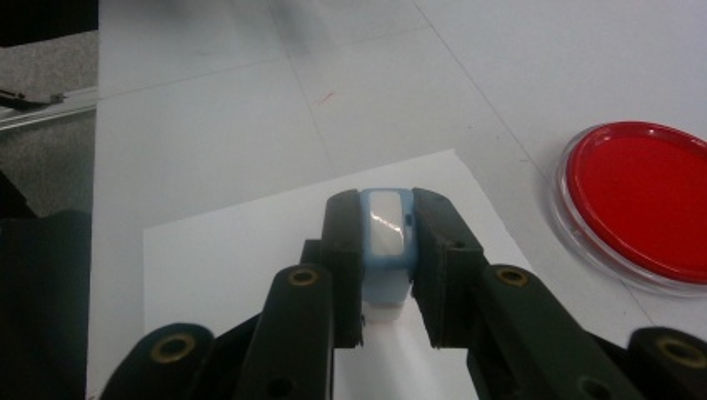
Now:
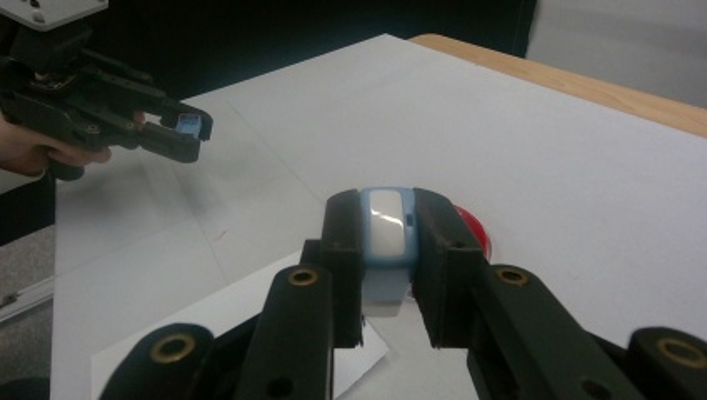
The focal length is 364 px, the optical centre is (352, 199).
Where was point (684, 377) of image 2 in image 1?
on the gripper
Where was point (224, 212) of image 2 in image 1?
[331, 64]
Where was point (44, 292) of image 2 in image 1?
[90, 100]
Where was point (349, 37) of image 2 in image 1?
out of view
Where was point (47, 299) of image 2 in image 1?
[92, 108]
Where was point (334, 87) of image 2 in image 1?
out of view
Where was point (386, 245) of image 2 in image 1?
moved
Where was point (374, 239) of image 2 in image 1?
moved
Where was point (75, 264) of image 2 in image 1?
[124, 88]
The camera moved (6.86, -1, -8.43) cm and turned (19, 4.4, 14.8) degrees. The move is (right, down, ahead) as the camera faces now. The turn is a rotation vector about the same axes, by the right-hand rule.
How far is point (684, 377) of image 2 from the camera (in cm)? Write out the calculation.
Match in image 1: it moves with the camera, so can't triangulate
Depth by eye ≈ 5.0 cm
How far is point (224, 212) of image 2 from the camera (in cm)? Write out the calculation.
Match in image 1: (331, 64)
Lens distortion: small
Corrected for the turn = (331, 64) rotated by (-19, -4.4, -14.8) degrees = (288, 201)
Parallax in x = 288 − 224 = 64 px
Pixels from centre = 288 − 352 = -64 px
Depth = (focal length × move right − pixels from centre × move ahead) ÷ parallax = (364 × 6.86 − (-64) × (-8.43)) ÷ 64 = (2497.04 − 539.52) ÷ 64 = 1957.52 ÷ 64 = 30.6 cm
